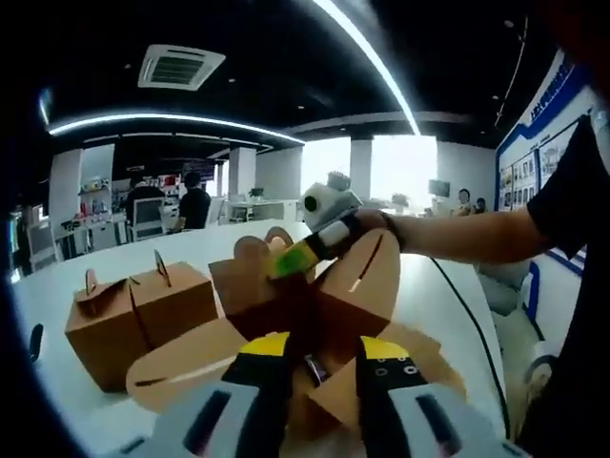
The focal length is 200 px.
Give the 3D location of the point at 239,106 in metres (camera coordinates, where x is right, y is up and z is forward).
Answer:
(-1.484, 2.550, 2.849)

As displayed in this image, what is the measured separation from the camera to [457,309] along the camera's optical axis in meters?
0.292

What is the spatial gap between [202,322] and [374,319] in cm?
18.7

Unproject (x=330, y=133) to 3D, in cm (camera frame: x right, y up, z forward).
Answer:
(25.8, 284.5, 457.5)

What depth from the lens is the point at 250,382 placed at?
2.37 inches

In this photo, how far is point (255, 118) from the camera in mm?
3571

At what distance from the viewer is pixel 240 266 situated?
168mm

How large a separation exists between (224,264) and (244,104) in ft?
12.845

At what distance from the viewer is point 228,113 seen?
3.031m

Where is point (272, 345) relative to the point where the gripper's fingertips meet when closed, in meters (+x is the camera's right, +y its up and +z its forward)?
(-0.022, -0.002, -0.031)

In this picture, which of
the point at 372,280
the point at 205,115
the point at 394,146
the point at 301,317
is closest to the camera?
the point at 372,280

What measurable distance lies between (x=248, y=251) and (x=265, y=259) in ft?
0.062

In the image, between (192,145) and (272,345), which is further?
(192,145)

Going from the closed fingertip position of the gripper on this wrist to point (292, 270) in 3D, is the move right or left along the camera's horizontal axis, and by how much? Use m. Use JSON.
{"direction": "left", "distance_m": 0.024}

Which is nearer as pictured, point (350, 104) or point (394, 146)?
point (350, 104)

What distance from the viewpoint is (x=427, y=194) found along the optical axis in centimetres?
386.0

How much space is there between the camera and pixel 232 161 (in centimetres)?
523.3

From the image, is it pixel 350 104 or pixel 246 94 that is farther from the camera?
pixel 350 104

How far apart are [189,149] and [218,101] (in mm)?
2990

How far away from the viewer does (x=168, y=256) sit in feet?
1.667

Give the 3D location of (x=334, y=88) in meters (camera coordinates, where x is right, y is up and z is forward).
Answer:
(0.224, 2.519, 2.519)

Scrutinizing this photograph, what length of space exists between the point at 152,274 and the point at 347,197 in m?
0.286

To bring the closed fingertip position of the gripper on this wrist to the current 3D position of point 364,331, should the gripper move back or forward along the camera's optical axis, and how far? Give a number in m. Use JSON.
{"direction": "forward", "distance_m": 0.040}

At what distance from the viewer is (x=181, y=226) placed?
191.9 cm

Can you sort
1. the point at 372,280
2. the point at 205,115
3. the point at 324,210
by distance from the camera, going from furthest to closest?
the point at 205,115 → the point at 324,210 → the point at 372,280

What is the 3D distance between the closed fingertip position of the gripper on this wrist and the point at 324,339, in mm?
91

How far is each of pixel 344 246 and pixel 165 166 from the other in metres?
6.295
